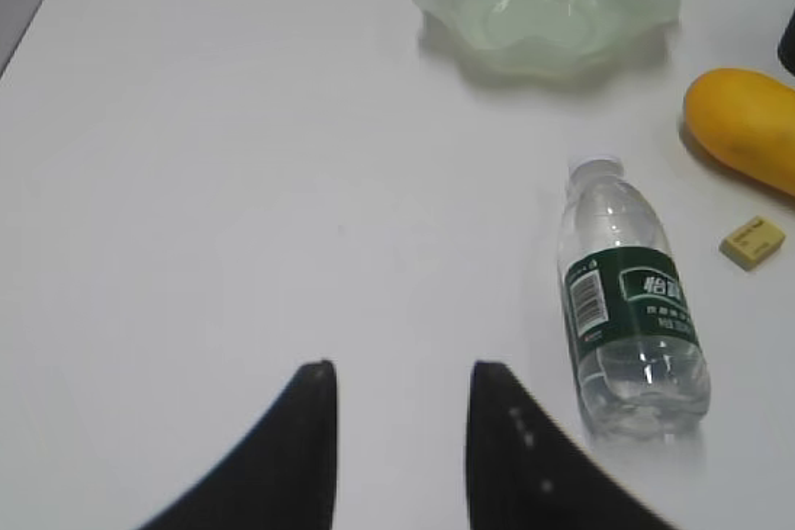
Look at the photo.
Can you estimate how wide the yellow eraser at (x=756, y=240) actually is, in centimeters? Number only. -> 2.3
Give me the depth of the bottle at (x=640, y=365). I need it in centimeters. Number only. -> 33.8
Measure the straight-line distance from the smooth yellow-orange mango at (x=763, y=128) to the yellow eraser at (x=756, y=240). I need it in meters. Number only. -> 0.072
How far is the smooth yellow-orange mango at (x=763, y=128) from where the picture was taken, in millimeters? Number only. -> 449
